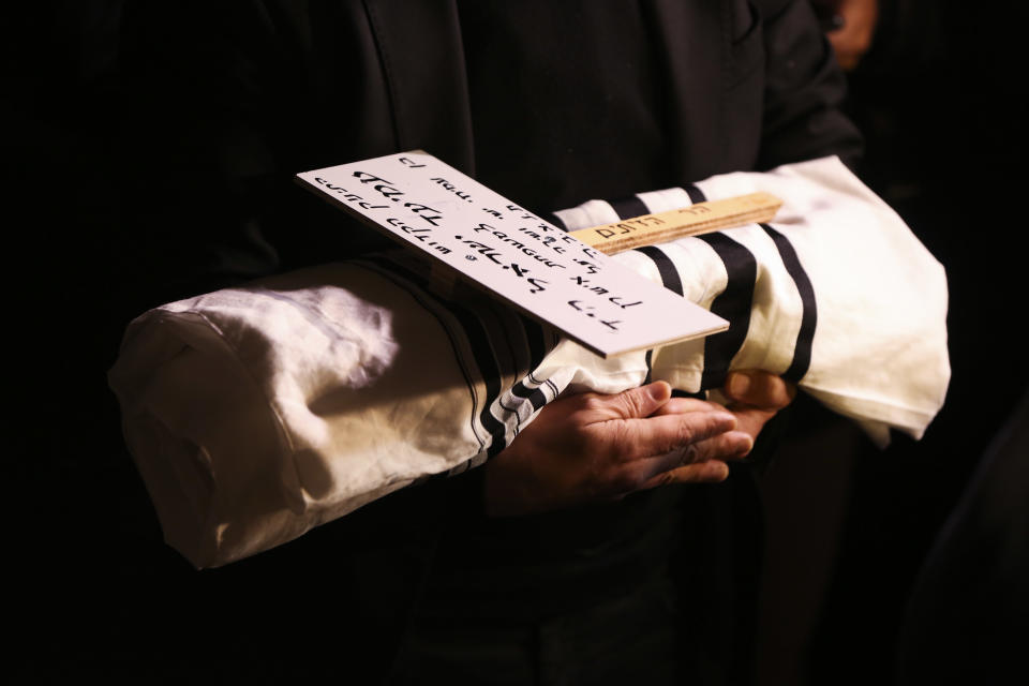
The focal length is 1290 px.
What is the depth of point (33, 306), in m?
1.22
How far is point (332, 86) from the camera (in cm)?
101.0
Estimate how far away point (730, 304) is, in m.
0.96
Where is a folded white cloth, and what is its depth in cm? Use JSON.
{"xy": [482, 370], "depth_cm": 87.4}
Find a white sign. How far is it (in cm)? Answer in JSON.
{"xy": [512, 252], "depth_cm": 84.4}
